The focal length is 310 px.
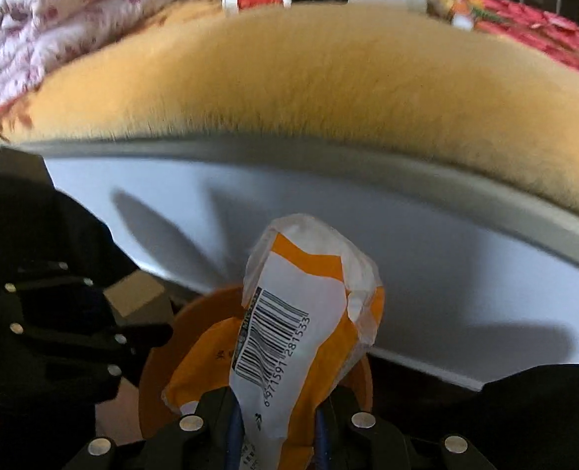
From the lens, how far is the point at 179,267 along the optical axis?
498 mm

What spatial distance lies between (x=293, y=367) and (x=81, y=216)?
0.256 m

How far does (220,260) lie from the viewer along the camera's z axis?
1.335ft

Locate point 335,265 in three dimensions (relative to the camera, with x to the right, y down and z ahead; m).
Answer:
(0.014, 0.009, 0.095)

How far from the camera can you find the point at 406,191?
0.546ft

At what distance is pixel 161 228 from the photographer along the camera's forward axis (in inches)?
15.89

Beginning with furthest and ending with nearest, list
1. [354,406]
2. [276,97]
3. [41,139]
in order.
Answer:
1. [41,139]
2. [276,97]
3. [354,406]

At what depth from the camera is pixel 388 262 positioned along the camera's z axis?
0.856 ft

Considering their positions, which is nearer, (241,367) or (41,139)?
(241,367)

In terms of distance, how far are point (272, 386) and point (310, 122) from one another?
11.7 centimetres

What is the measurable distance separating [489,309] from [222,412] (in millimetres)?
265

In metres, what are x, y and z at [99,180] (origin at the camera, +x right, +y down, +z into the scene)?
(-0.257, -0.086, 0.358)

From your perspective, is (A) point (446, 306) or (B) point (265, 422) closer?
(B) point (265, 422)

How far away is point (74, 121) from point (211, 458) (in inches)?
10.75

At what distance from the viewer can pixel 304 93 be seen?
0.134m

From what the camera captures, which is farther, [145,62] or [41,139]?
[41,139]

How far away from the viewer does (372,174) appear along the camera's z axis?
164 millimetres

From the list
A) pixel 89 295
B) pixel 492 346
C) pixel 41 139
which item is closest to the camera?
pixel 89 295

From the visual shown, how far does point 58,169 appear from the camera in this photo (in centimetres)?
37.5

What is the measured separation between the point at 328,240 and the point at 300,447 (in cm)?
6.9

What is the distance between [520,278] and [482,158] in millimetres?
139

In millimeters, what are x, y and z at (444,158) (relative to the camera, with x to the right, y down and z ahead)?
(70, -38, 125)

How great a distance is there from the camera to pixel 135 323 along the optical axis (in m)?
0.173
